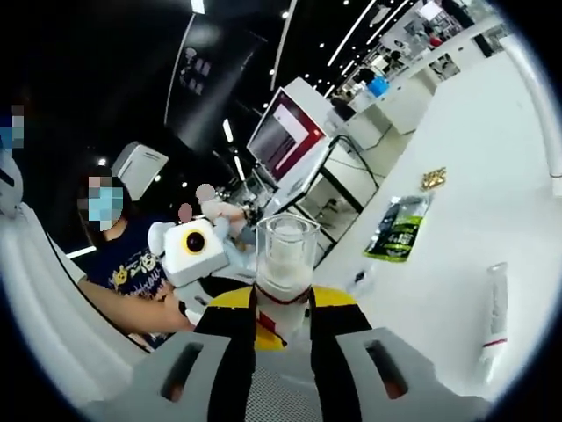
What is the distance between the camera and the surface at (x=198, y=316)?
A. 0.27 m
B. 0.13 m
B. 0.13 m
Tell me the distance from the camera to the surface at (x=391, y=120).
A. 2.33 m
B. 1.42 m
A. 2.33 m
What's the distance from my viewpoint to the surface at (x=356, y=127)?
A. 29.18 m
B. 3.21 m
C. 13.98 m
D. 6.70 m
B. 3.21 m
